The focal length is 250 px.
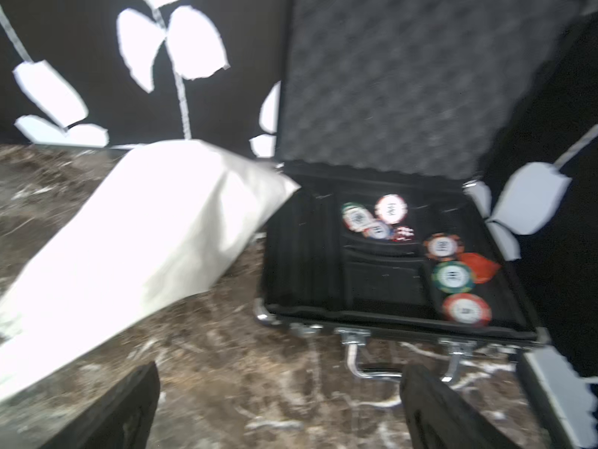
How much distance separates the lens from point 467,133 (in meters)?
0.364

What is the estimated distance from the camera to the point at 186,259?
20.1 cm

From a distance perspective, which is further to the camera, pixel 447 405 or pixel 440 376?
pixel 440 376

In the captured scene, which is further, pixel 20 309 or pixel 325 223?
pixel 325 223

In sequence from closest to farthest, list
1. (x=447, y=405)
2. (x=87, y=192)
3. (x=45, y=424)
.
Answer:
(x=447, y=405), (x=45, y=424), (x=87, y=192)

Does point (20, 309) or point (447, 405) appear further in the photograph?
point (20, 309)

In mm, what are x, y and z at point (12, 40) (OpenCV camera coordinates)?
(-380, -228, 304)

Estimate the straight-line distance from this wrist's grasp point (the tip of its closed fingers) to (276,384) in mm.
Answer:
173

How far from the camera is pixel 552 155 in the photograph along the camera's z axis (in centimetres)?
34.9

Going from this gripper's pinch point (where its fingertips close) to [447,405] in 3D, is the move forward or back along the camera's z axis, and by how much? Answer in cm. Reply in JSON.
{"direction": "back", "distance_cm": 2.1}

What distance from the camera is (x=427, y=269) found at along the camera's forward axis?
1.075 ft

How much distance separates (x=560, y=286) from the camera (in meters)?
0.333

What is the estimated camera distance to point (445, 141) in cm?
36.9

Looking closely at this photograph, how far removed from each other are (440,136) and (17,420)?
0.536 meters

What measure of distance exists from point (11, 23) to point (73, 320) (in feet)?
1.271

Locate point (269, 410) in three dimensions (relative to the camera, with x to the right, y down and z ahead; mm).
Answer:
(-28, 160, 226)

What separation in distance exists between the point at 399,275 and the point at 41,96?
57.8 centimetres

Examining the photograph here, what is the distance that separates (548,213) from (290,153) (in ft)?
1.114

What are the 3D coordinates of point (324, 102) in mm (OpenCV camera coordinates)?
(31, -145, 329)

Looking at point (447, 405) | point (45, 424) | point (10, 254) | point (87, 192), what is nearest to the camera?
point (447, 405)

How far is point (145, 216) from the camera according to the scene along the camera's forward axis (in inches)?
8.51

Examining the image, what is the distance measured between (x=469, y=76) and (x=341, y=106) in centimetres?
14.8

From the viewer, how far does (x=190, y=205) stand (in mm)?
225

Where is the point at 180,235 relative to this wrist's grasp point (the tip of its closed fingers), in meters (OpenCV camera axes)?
(-0.097, -0.044, 0.118)

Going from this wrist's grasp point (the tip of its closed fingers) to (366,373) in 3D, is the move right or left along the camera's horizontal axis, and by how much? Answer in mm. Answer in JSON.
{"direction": "right", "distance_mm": 75}

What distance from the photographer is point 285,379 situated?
243mm

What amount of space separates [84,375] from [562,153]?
57.5 cm
